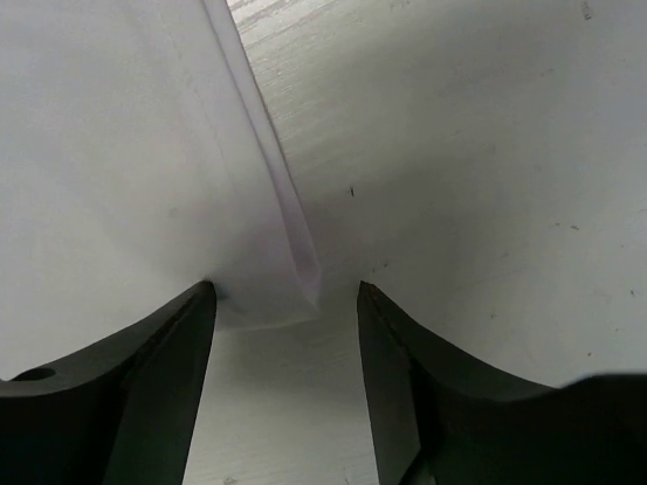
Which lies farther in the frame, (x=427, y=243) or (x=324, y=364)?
(x=324, y=364)

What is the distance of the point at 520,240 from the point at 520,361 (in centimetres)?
4.7

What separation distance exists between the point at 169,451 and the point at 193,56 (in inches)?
3.94

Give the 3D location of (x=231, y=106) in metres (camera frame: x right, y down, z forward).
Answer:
(-0.026, -0.039, 0.129)

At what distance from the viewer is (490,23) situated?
11.9 cm

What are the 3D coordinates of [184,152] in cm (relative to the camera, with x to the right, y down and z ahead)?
(-4.1, -2.7, 13.5)

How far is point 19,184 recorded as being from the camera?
0.140m

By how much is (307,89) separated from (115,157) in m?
0.061

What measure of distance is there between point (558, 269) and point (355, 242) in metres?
0.065

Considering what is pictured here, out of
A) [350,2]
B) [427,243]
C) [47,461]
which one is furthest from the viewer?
[427,243]

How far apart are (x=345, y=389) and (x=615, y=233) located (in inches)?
4.04

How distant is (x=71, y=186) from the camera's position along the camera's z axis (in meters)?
0.140

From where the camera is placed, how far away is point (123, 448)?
0.236 ft

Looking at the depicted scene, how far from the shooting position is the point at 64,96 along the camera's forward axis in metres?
0.129

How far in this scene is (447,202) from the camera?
0.139 metres

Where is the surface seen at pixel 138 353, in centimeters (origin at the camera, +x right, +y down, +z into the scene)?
(-3.5, 2.1, 8.5)

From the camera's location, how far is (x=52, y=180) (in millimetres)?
139

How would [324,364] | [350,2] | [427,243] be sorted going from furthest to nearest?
1. [324,364]
2. [427,243]
3. [350,2]

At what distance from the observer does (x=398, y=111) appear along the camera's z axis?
0.129 m

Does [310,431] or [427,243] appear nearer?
[427,243]

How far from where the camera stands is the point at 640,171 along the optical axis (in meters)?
0.134

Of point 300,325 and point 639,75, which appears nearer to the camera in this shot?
point 639,75

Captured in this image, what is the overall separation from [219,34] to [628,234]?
0.438 ft
